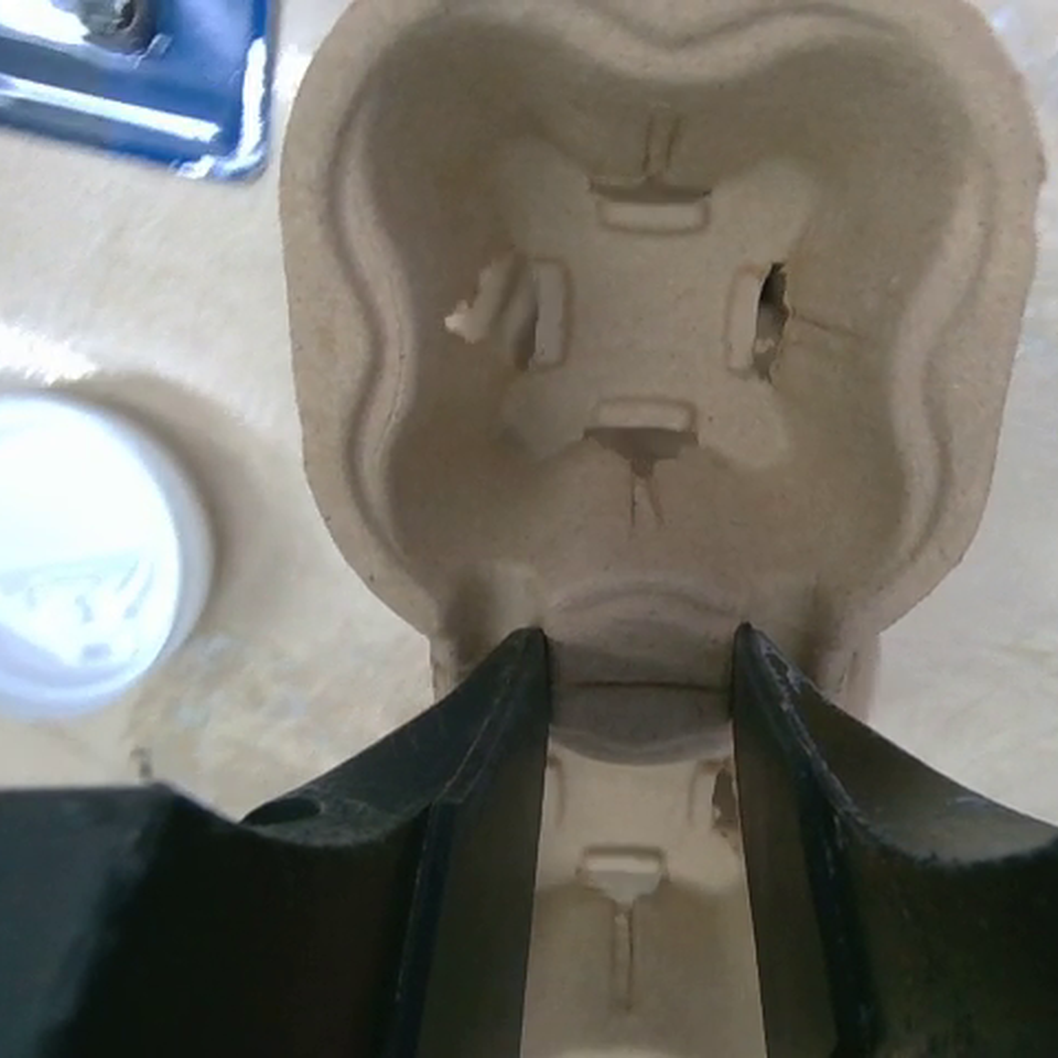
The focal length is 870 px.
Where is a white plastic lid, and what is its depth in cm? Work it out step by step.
Location: (67, 527)
Opposite edges: (70, 400), (70, 715)
Span in the image = 715 − 400 = 315 px
Physical span ≈ 9.4 cm
Depth = focal length × physical span ÷ span in the image = 870 × 9.4 ÷ 315 = 26.0 cm
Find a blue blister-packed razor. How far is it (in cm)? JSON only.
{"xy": [144, 78], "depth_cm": 23.4}
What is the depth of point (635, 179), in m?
0.150
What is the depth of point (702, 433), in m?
0.169
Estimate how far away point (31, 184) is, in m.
0.244
